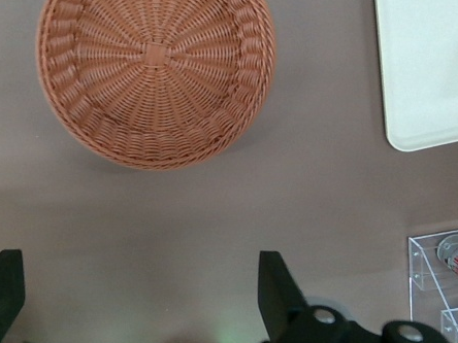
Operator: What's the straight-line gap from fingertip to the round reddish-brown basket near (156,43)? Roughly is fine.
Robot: approximately 0.40 meters
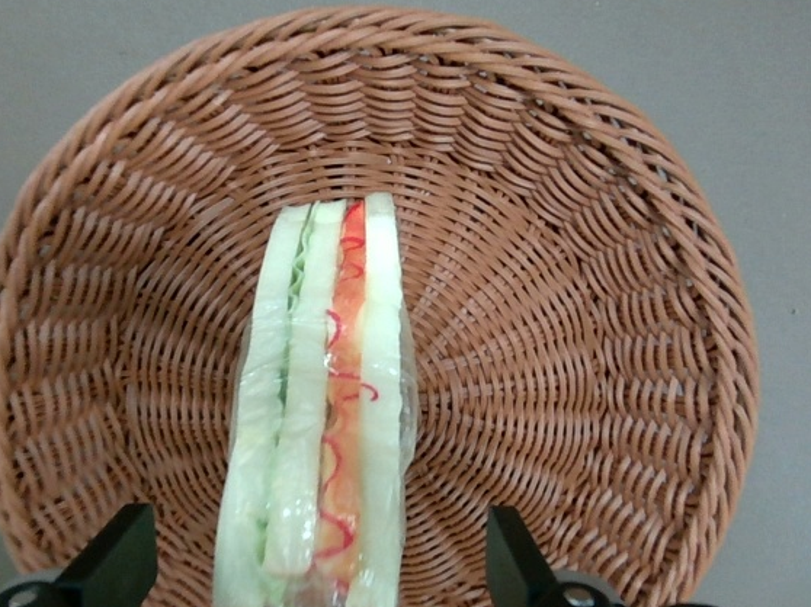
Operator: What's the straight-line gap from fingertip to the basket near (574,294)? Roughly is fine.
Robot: approximately 0.15 meters
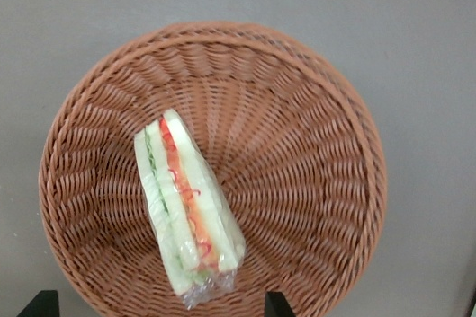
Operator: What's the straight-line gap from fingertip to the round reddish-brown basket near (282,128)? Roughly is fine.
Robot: approximately 0.20 meters
